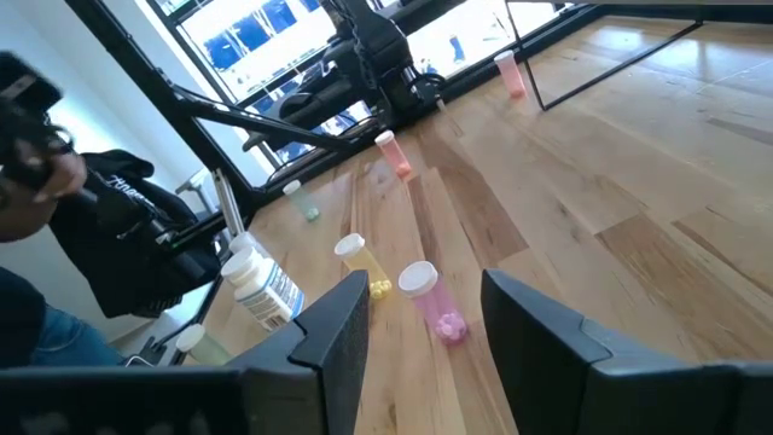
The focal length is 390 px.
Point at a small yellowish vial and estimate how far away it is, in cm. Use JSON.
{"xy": [353, 253], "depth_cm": 33.5}
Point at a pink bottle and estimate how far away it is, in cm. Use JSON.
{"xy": [419, 282], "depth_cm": 25.4}
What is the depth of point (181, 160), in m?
2.544
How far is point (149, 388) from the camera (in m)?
0.035
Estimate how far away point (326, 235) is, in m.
0.527
